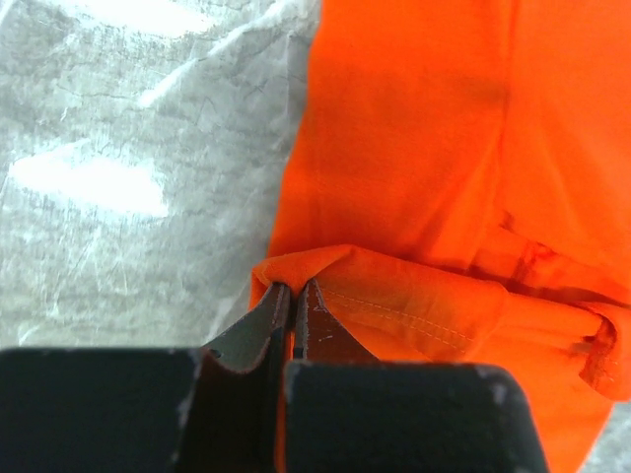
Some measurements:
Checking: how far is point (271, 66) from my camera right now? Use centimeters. 13.6 centimeters
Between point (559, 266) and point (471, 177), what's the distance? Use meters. 0.075 meters
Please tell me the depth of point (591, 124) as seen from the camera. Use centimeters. 15.6 centimeters
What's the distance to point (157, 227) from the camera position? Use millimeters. 151 millimeters
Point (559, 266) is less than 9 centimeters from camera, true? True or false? false
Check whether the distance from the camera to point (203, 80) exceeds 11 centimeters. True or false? true
